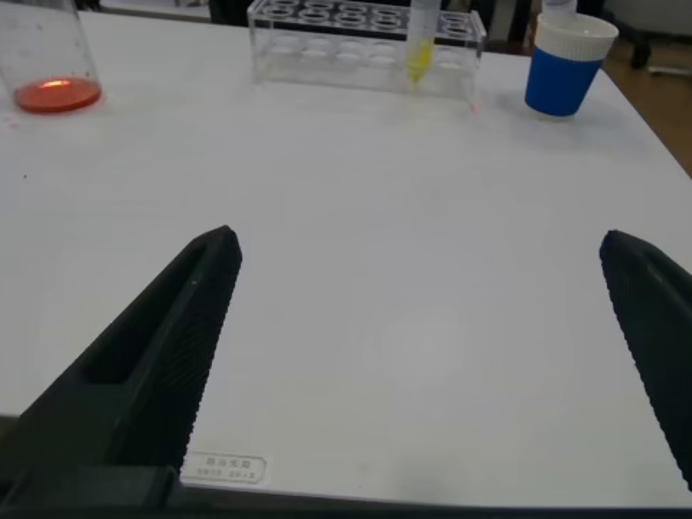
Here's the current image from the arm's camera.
Question: Camera-to-pixel (626,227) range?
Answer: 35.4 cm.

Question: Camera-wise, pixel (421,98) or pixel (580,165), which is closer?
Answer: Pixel (580,165).

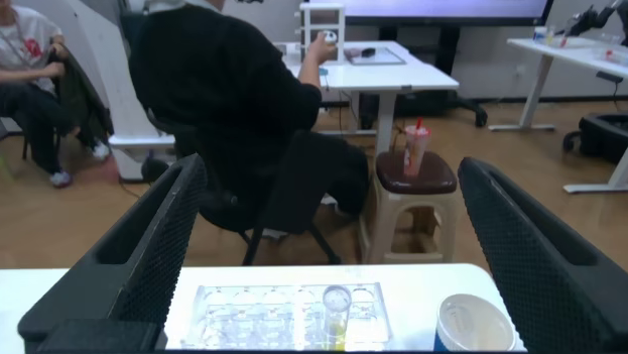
Question: Camera-to-pixel (369,100) range?
Answer: 283.5 cm.

Question: Camera-wise, pixel (421,281) or pixel (161,166), which is closer?
Answer: Pixel (421,281).

